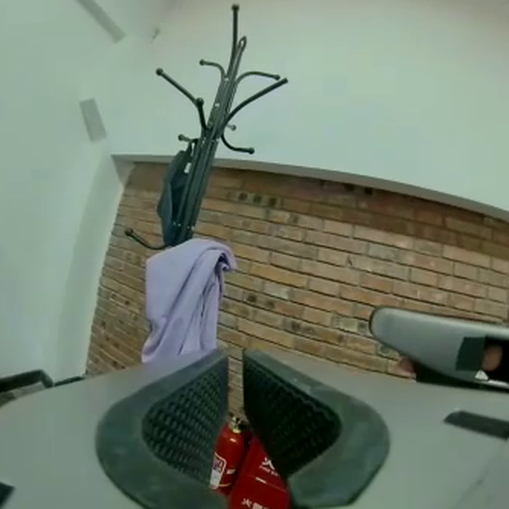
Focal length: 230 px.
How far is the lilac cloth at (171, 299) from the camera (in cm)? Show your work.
Actual span ≈ 15.6 cm
Edges: (146, 298), (218, 302)
Apparent span = √((218 - 146)² + (302 - 298)²) = 72 px
Depth = focal length × actual span / apparent span = 230 × 15.6 / 72 = 49.8 cm
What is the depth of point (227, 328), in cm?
90.6
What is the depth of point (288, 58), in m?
0.856
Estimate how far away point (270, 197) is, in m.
0.934
